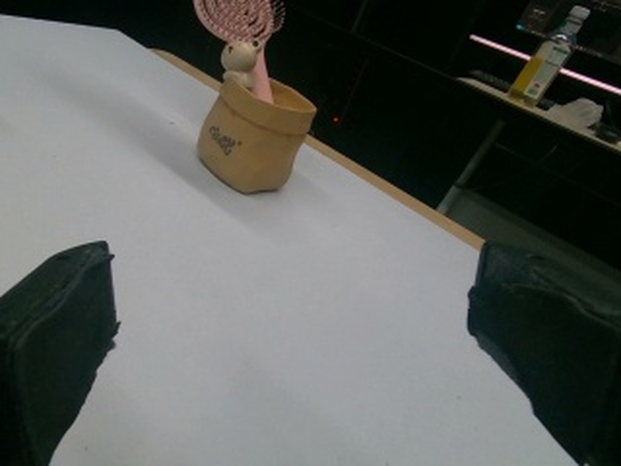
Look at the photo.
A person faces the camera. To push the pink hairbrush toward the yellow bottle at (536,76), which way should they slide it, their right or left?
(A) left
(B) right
A
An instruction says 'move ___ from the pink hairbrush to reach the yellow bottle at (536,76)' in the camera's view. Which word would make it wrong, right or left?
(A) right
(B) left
B
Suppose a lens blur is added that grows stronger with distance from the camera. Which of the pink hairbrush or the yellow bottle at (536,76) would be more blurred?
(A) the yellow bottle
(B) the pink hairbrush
A
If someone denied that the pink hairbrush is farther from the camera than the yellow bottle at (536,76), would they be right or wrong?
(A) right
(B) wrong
A
